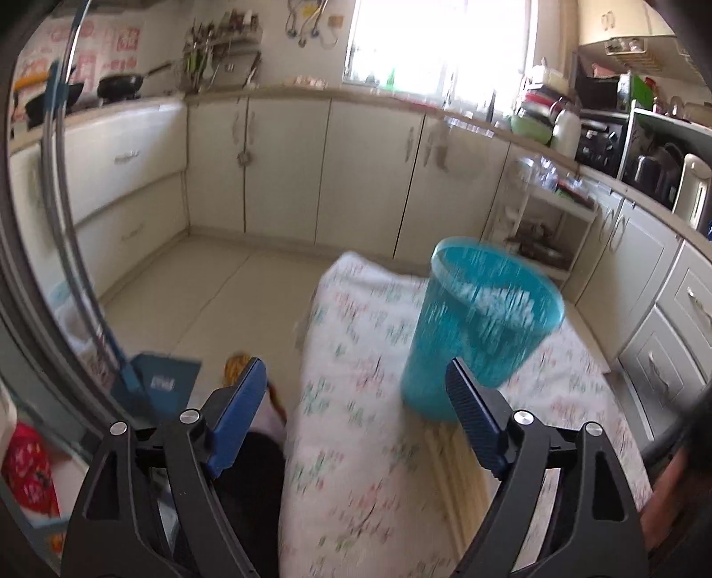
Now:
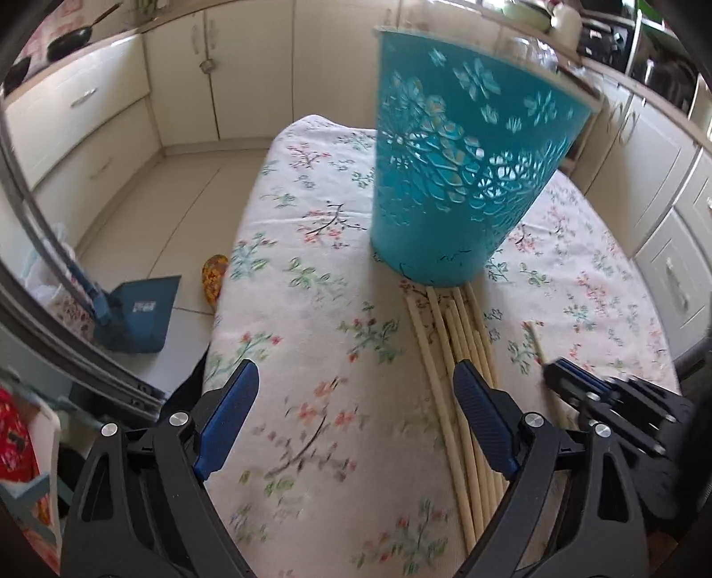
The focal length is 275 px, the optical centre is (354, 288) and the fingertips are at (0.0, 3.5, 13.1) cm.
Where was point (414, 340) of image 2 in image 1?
[429, 457]
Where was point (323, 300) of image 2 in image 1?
[371, 433]
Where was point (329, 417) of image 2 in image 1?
[377, 504]
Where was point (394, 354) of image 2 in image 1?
[416, 466]
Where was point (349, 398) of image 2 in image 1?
[389, 493]
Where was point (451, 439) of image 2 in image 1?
[452, 515]
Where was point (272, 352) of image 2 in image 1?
[339, 465]
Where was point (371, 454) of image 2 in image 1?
[402, 525]
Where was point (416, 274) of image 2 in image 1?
[432, 415]
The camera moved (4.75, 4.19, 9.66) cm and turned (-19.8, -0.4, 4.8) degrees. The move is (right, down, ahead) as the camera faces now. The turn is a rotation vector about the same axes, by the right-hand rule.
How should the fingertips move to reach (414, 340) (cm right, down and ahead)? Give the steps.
Match in image 1: (429, 457)
Lens distortion: too large to triangulate
Depth by eye ≈ 17.0 cm
Right of the camera ≈ 3.9 cm
Down from the camera ≈ 3.3 cm
From the fingertips = (right, down, depth) − fingertips = (3.9, 3.3, 17.0) − (0.0, 3.5, 13.1) = (3.9, -0.2, 3.9) cm
If I closed now, would that point be between the fingertips? no
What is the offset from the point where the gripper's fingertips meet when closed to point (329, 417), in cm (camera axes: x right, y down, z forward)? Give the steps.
Match in image 1: (377, 504)
Lens distortion: too large to triangulate
Depth by eye ≈ 13.6 cm
Right of the camera ≈ -1.4 cm
Down from the camera ≈ 7.0 cm
From the fingertips = (right, down, depth) − fingertips = (-1.4, 7.0, 13.6) − (0.0, 3.5, 13.1) = (-1.4, 3.5, 0.5) cm
If I closed now, would that point be between the fingertips? no
